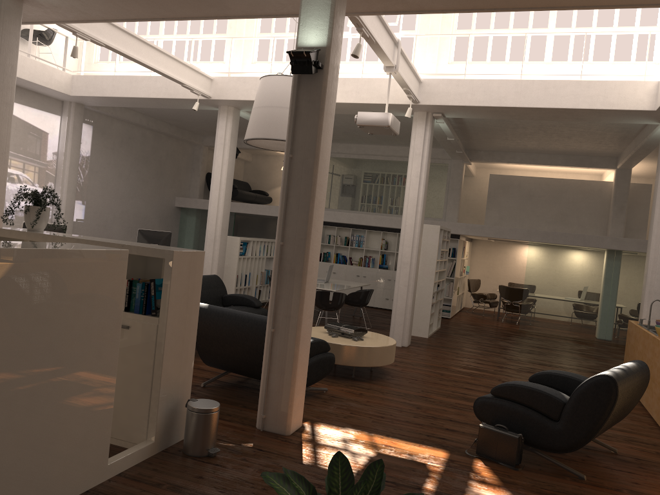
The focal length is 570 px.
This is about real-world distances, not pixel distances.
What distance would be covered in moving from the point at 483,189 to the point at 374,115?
13640 millimetres

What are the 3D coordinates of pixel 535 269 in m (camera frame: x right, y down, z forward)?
(6.07, 0.66, 16.85)

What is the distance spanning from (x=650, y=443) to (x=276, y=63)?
426 inches

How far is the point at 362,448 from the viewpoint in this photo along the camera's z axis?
6.03m

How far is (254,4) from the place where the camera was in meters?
7.22

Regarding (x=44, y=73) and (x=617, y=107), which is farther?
(x=44, y=73)

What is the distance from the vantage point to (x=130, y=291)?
5.46 meters

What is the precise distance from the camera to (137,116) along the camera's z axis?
693 inches

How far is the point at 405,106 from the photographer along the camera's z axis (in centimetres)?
1171

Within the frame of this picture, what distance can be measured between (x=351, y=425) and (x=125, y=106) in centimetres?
1152

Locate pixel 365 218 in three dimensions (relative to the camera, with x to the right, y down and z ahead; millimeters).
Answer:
(1137, -932, 18160)

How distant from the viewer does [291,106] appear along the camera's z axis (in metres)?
6.20

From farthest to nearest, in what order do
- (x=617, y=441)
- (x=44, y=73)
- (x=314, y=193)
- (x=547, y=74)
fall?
(x=44, y=73) > (x=547, y=74) > (x=617, y=441) > (x=314, y=193)

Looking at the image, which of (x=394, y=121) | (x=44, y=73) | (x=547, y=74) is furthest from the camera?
(x=44, y=73)

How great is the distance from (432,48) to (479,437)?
8.88 meters

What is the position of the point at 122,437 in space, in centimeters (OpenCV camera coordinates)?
(-196, 181, 542)

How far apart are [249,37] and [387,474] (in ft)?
37.5

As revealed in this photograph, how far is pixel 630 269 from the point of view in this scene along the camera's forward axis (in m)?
16.0

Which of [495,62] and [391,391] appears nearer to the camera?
[391,391]

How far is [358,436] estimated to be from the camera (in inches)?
251

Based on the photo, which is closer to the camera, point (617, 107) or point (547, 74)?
point (617, 107)

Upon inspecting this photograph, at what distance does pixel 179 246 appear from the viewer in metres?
20.9

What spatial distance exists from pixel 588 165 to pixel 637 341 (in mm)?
8159
